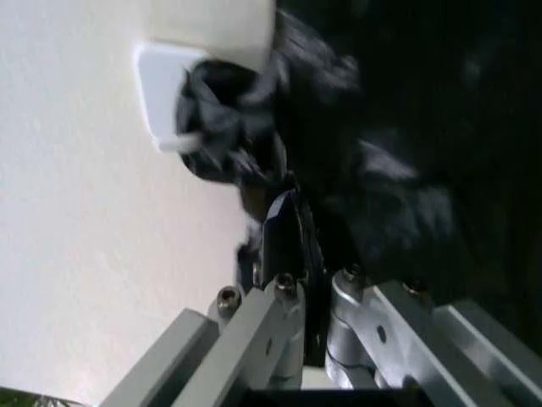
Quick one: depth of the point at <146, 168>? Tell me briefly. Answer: Looks like 0.206 m.
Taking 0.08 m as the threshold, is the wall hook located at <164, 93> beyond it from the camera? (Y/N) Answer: Y
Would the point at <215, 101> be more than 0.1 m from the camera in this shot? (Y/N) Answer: Y
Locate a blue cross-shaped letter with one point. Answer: I can't tell, because I don't see any blue cross-shaped letter.
